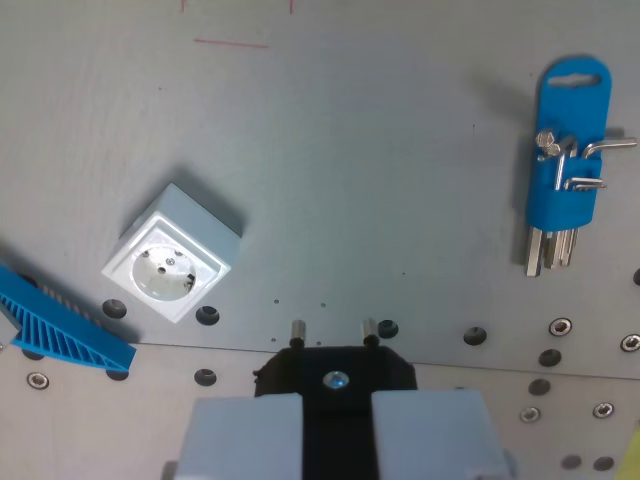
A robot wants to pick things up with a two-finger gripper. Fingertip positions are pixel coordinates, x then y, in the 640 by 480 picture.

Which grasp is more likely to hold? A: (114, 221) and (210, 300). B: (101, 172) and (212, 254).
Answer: A

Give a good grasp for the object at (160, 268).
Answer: [[123, 213], [221, 286]]

